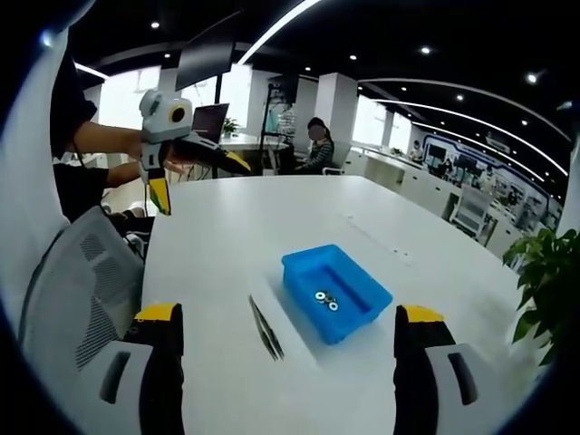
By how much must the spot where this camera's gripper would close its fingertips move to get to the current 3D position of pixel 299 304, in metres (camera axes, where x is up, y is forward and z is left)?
(-0.075, 0.169, -0.010)

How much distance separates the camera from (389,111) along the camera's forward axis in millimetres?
5000

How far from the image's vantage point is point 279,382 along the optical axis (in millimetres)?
174

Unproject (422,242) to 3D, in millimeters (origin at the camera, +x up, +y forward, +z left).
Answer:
(-71, 528, -440)

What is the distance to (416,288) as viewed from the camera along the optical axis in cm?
34.1

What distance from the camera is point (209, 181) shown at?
776 millimetres

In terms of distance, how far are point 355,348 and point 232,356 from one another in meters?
0.17

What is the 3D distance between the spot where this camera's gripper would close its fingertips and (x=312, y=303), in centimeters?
14.5

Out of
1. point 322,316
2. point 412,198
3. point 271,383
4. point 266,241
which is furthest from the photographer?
point 412,198

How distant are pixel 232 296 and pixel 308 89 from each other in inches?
204.27

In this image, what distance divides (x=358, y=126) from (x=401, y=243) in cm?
538.8

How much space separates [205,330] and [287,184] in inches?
27.90

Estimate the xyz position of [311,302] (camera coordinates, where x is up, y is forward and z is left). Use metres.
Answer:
(-0.117, 0.258, -0.029)

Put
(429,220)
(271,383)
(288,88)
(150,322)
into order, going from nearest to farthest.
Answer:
1. (150,322)
2. (271,383)
3. (429,220)
4. (288,88)

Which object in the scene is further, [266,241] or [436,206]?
[436,206]

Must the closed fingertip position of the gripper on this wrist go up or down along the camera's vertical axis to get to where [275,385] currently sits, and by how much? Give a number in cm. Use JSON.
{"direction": "down", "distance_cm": 14.0}

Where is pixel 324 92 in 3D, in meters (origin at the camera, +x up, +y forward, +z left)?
(3.024, 3.731, -0.795)

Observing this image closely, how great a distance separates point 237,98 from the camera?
3.61 meters

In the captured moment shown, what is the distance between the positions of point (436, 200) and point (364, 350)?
2538 mm

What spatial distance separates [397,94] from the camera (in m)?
3.74

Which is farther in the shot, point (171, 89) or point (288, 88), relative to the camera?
point (171, 89)

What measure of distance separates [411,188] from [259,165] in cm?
212.8

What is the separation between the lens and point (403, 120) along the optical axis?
17.285 ft

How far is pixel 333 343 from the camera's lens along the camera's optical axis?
23.0 cm

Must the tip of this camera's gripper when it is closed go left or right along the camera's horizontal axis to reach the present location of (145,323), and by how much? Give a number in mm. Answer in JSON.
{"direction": "left", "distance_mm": 78}

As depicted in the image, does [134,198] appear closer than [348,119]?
Yes

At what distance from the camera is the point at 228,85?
3.37m
